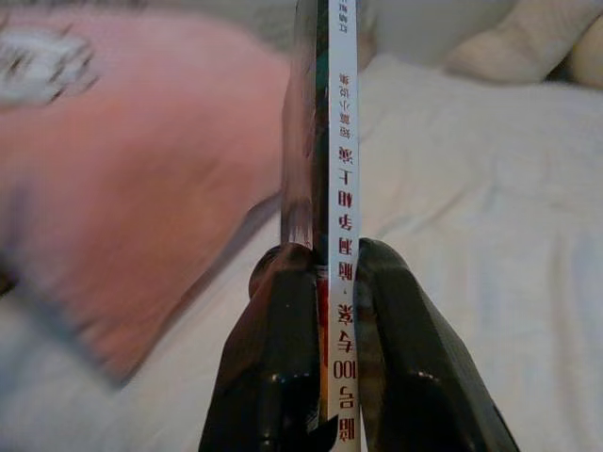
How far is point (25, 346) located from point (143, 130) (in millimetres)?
169

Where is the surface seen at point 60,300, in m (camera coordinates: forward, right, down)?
(0.227, -0.143, 0.047)

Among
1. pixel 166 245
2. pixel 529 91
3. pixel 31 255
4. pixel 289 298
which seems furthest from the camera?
pixel 529 91

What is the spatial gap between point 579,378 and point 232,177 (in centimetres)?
28.4

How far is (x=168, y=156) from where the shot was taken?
0.275 m

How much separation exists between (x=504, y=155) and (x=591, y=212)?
161 millimetres

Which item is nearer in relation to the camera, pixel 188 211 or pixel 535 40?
pixel 188 211

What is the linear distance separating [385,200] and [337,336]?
37.5 cm

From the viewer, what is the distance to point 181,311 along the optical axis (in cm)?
27.7

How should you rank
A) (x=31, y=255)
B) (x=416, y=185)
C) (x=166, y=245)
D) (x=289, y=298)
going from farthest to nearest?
1. (x=416, y=185)
2. (x=166, y=245)
3. (x=31, y=255)
4. (x=289, y=298)

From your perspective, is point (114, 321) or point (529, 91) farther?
point (529, 91)

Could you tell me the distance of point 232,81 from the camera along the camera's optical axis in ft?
1.173

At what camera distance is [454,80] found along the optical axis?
3.107 feet

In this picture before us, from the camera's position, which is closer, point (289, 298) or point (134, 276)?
point (289, 298)

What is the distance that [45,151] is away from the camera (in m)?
0.233

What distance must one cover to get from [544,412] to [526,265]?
0.150 metres

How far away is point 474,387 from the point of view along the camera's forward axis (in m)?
0.060

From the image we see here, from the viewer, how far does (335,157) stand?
8.2cm

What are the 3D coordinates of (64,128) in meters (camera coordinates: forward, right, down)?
(0.244, -0.151, -0.061)

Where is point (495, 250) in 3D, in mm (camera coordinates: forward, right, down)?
(365, 187, 26)

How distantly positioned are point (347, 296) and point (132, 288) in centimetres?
20.6

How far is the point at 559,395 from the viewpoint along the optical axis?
24.1cm

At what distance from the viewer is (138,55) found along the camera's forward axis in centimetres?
31.5
